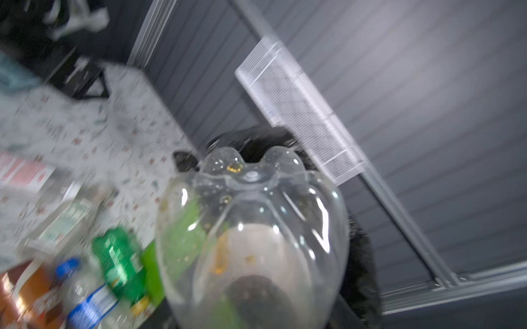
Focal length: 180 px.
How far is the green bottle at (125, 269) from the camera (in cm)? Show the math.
Physical size ≈ 15.9 cm
Edges: (107, 230), (143, 309)
Size in pixels = √((143 − 107)² + (309 − 230)²) = 87 px
Depth = focal length × physical size / size in pixels = 180 × 15.9 / 87 = 32.9 cm
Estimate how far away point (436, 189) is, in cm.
46.4
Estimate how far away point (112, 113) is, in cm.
57.1
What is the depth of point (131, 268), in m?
0.352
